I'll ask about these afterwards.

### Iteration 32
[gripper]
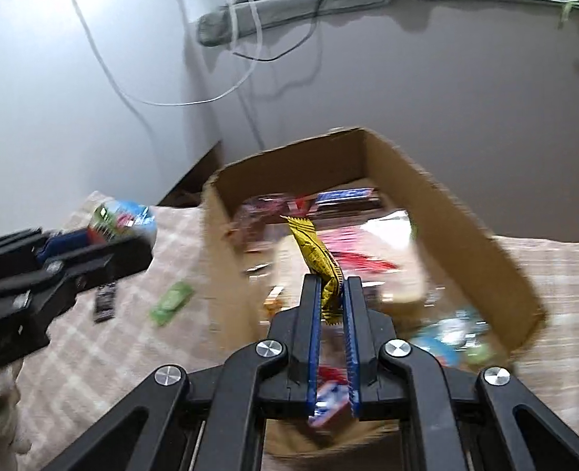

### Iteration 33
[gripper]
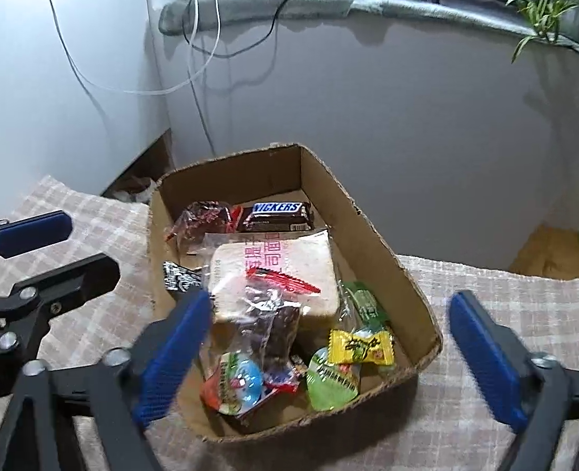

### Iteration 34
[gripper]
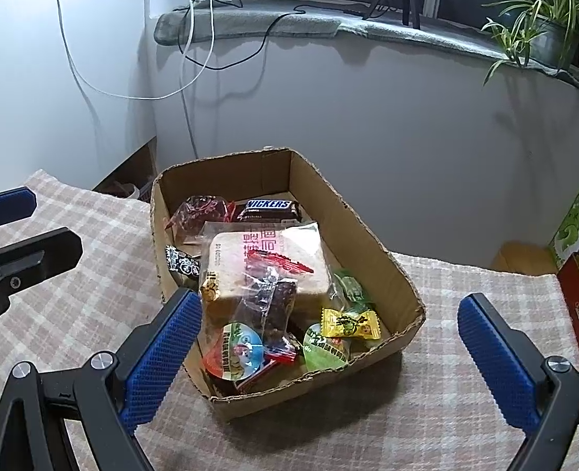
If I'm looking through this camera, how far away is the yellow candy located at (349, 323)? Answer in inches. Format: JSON {"answer_in": 9.5}
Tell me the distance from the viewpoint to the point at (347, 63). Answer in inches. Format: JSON {"answer_in": 21.7}
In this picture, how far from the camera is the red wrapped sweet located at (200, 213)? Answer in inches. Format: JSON {"answer_in": 12.6}
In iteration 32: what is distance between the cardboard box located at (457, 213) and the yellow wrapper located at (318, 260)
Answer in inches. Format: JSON {"answer_in": 5.1}
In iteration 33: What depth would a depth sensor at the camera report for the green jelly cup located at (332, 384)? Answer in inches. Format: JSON {"answer_in": 7.9}
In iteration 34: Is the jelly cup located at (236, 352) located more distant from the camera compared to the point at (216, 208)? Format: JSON {"answer": false}
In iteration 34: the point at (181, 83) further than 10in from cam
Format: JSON {"answer": true}
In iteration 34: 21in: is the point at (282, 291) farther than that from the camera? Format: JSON {"answer": false}
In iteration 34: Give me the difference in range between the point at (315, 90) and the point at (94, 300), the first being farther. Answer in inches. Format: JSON {"answer_in": 13.0}
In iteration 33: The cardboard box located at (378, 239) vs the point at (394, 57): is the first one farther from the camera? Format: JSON {"answer": false}
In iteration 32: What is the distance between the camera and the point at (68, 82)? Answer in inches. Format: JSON {"answer_in": 15.8}
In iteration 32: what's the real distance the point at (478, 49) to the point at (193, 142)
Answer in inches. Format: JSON {"answer_in": 24.9}
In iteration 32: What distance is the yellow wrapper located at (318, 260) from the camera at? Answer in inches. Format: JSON {"answer_in": 4.9}
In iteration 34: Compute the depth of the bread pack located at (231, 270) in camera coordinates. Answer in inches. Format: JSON {"answer_in": 10.2}
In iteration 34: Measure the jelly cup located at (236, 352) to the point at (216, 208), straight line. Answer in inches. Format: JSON {"answer_in": 6.4}
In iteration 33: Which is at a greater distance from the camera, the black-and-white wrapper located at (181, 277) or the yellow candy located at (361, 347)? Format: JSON {"answer": "black-and-white wrapper"}
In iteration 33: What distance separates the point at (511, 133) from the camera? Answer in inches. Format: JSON {"answer_in": 19.7}
